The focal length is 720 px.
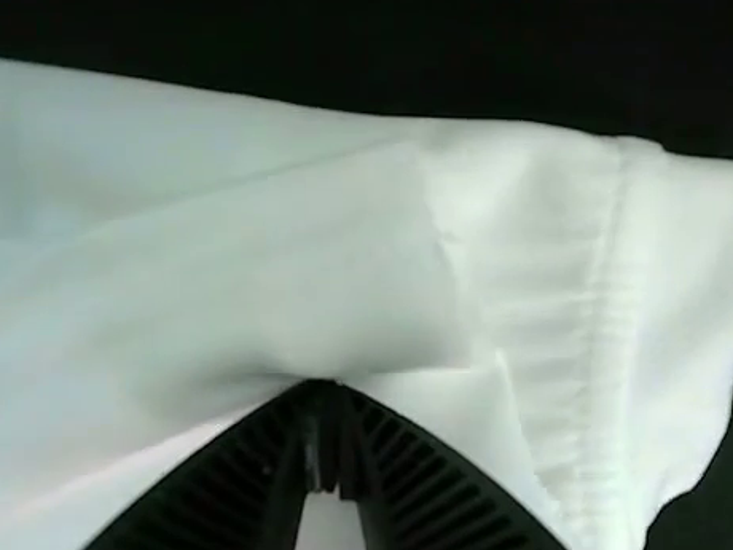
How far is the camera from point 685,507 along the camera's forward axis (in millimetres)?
149

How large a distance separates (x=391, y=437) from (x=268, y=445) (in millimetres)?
19

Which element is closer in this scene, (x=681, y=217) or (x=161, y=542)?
(x=161, y=542)

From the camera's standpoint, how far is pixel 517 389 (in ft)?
0.450

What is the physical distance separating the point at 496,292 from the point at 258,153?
0.050m

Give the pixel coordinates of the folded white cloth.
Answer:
(179,298)

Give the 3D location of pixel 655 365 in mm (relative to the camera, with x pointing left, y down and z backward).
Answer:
(-57, 18, -139)

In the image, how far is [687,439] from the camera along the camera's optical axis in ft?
0.473

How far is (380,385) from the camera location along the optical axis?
137mm

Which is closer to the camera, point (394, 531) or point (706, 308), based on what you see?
point (394, 531)

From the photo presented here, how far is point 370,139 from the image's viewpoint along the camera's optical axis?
5.09 inches

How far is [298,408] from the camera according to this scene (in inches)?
4.87

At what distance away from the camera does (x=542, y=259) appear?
0.439 feet

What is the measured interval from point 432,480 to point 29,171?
0.086 meters

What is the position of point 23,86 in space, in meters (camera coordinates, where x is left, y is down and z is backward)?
(0.059, -0.032, -0.126)

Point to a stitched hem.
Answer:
(607,377)

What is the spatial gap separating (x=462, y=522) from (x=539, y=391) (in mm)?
47

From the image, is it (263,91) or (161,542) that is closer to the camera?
(161,542)

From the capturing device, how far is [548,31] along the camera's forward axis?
0.129 metres
